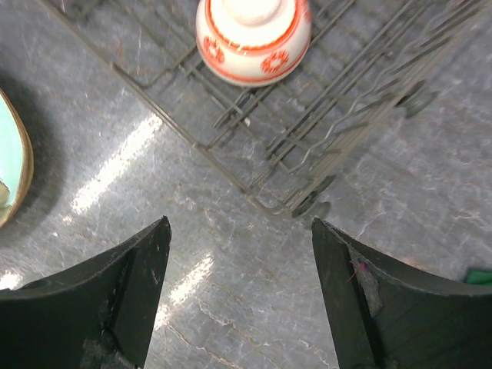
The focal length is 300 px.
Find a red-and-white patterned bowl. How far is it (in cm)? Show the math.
Location: (251, 41)
Opposite edges: (197, 43), (308, 43)
Size in pixels = 308 − 197 = 111 px
True size ≈ 10.3 cm
Depth = focal length × true size ÷ size in pixels = 300 × 10.3 ÷ 111 = 27.8 cm
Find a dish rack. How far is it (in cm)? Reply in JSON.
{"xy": [279, 138], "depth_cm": 30.4}
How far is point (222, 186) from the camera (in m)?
0.317
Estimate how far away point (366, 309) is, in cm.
8.6
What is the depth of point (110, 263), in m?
0.091
